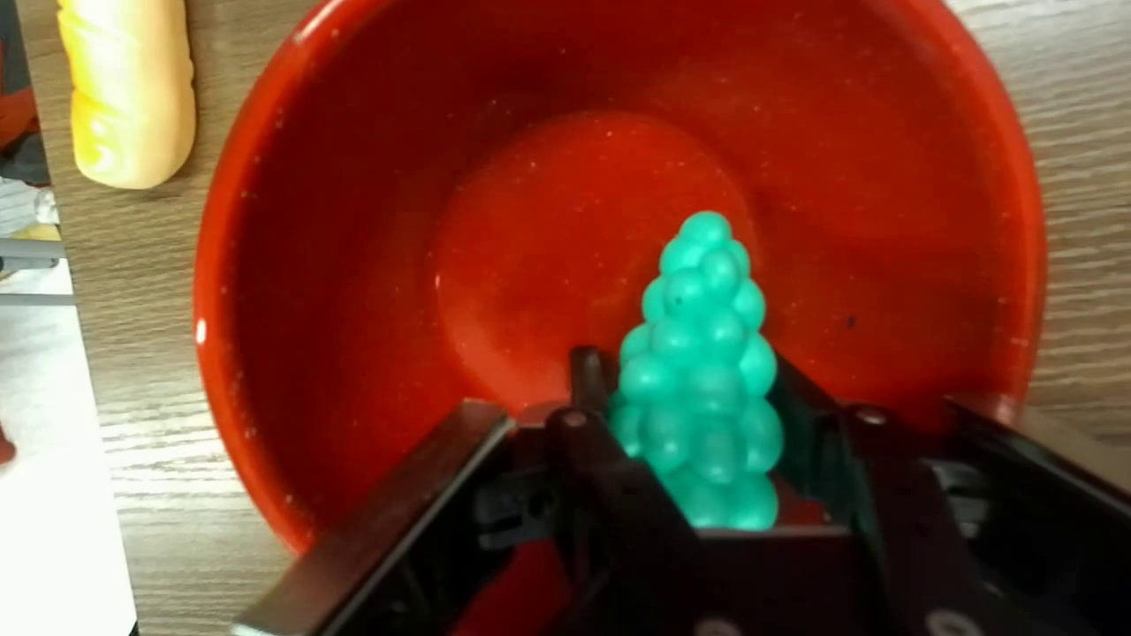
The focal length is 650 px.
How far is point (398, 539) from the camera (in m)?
0.092
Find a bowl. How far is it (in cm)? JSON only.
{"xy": [565, 203], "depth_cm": 18.5}
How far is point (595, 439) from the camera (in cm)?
11.9
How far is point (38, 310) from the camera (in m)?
1.142
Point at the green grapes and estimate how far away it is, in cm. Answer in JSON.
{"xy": [708, 370], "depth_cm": 14.5}
